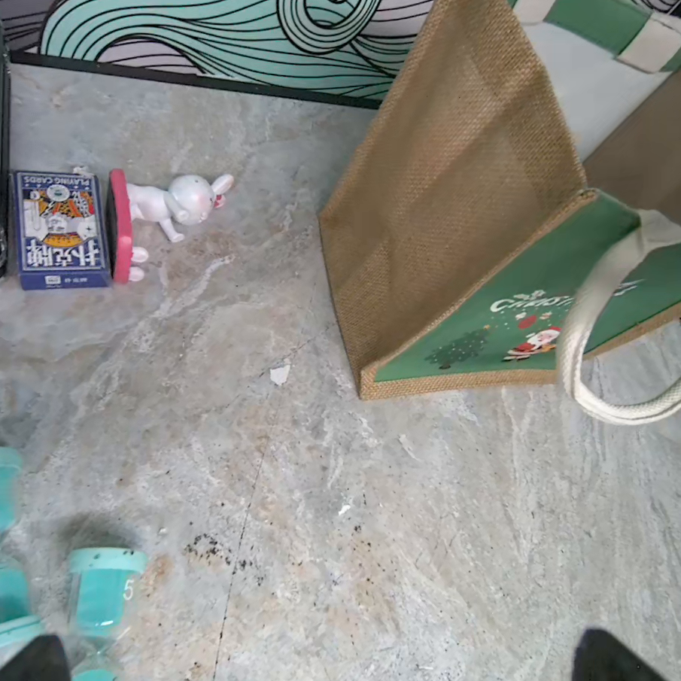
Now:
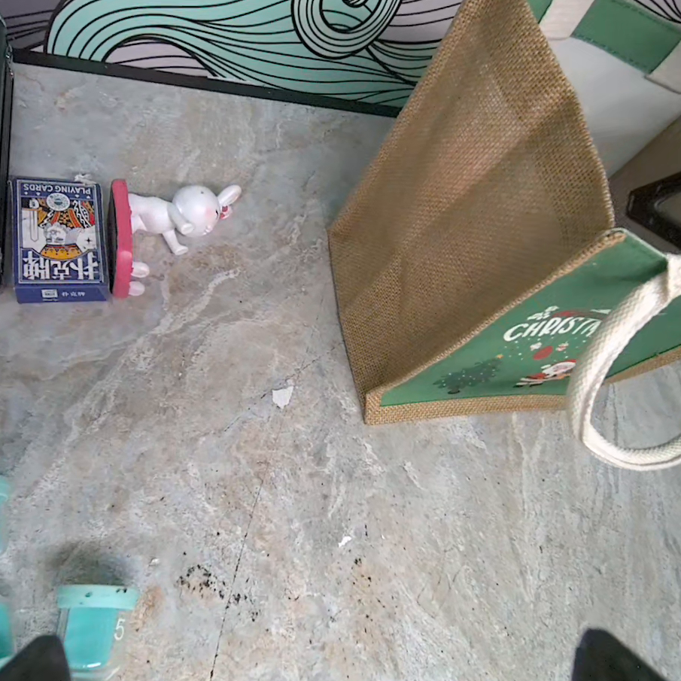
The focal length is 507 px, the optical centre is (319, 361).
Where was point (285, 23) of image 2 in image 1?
[271, 20]
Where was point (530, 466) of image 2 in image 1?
[520, 437]
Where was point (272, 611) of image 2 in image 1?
[276, 576]
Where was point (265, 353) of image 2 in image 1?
[261, 334]
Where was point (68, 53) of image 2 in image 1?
[62, 53]
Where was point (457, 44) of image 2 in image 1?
[436, 28]
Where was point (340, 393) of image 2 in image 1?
[335, 370]
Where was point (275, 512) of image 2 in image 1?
[277, 483]
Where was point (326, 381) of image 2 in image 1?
[322, 359]
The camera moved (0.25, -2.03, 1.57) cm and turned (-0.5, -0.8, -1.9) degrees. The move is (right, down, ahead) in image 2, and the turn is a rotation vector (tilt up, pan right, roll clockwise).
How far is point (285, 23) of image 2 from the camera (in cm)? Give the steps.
In image 1: (271, 20)
Lens distortion: small, but non-square pixels can throw off triangulation
Estimated depth ≈ 50.7 cm
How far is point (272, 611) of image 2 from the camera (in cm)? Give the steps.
In image 1: (276, 576)
Lens distortion: small, but non-square pixels can throw off triangulation
Estimated depth ≈ 33.5 cm
